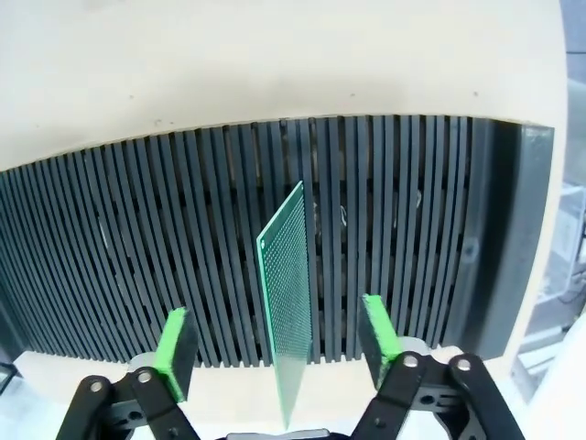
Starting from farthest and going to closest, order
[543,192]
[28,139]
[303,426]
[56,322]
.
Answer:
[303,426] → [56,322] → [28,139] → [543,192]

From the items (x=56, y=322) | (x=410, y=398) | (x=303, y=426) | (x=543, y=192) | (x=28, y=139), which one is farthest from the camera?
(x=303, y=426)

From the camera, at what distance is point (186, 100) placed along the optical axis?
0.187 m

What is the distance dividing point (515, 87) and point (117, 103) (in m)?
0.273

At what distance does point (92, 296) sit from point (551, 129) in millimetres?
332

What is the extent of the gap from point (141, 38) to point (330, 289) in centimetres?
20.5

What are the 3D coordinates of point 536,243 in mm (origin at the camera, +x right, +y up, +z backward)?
(159, -11, -178)

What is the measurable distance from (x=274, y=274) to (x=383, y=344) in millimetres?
55

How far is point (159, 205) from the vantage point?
0.638ft

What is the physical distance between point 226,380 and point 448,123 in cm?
27.3

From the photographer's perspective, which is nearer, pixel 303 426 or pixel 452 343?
pixel 452 343

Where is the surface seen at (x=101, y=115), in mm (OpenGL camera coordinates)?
(-129, 74, -187)

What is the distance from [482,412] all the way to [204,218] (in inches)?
6.79

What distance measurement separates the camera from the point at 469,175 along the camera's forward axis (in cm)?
18.4

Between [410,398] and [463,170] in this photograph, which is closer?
[410,398]

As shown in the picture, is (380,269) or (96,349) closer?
(380,269)

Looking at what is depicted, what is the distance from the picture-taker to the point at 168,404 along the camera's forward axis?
0.257 feet

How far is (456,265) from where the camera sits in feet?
0.685

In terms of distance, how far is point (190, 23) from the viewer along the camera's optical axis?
0.169 meters

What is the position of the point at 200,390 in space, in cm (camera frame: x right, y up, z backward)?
(-8.9, -15.6, -28.2)

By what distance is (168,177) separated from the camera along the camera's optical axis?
0.184 meters

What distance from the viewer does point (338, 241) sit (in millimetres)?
200

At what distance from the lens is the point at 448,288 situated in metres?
0.212
